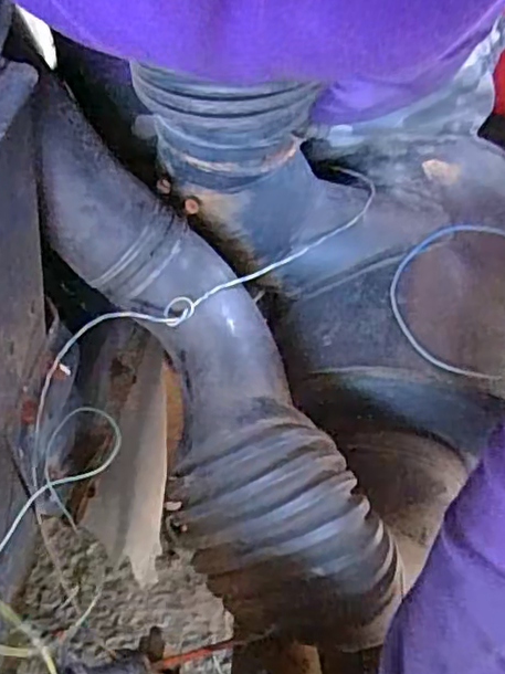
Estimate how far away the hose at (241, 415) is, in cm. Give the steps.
Edges: (41, 80), (369, 642)
True span ≈ 42.8 cm
Span in pixels = √((369 - 41)² + (642 - 80)²) = 651 px
Focal length ≈ 680 px
Distance = focal length × true span / span in pixels = 680 × 42.8 / 651 = 44.7 cm
